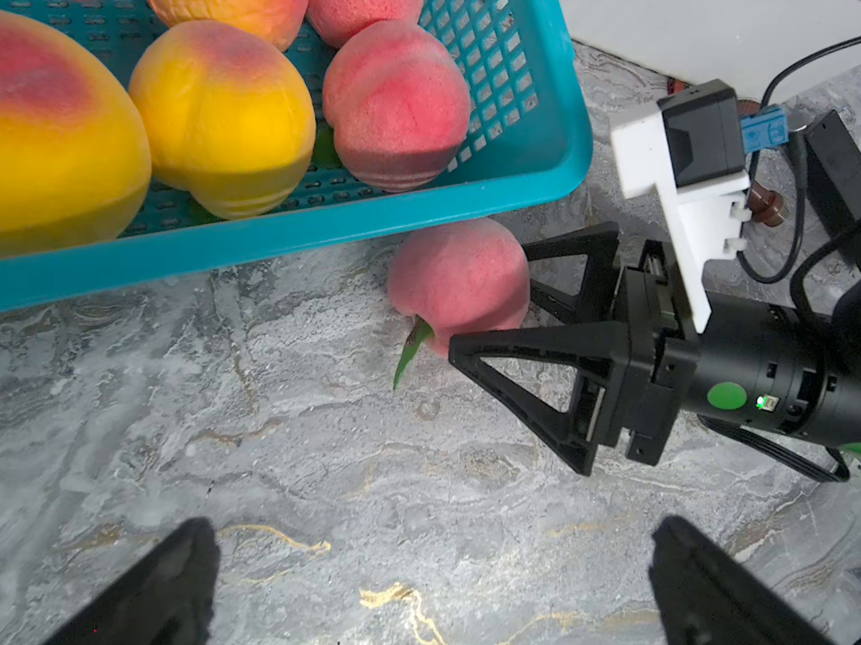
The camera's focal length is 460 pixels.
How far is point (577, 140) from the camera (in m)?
0.216
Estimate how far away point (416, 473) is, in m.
0.262
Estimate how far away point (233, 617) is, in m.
0.218
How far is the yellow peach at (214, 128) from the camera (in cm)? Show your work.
Physical size ~ 7.2 cm
Edge pixels: (178, 188), (267, 43)
Size in pixels = sqrt((267 - 178)**2 + (188 - 43)**2) = 170 px
Distance = focal length * physical size / size in pixels = 460 * 7.2 / 170 = 19.5 cm
